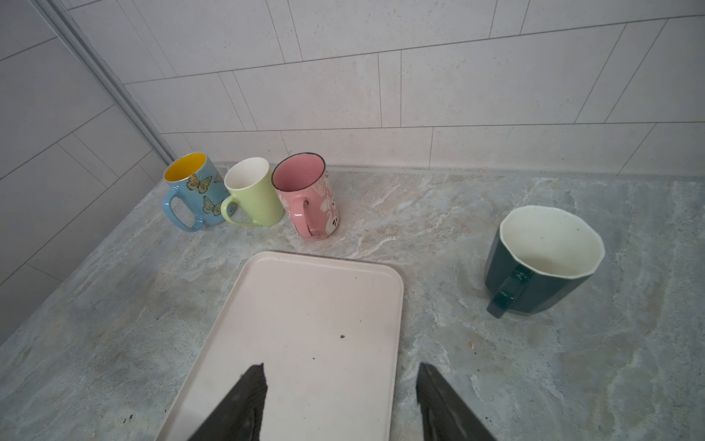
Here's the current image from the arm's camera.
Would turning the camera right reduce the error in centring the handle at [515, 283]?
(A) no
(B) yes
B
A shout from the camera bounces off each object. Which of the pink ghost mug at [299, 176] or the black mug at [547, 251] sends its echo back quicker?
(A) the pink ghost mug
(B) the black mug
B
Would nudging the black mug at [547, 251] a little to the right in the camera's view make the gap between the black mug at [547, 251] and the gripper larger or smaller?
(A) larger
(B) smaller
A
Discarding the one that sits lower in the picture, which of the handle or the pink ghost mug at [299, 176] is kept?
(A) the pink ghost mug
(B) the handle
A
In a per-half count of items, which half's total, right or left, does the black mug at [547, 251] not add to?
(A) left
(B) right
A
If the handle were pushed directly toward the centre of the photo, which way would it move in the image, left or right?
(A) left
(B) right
A
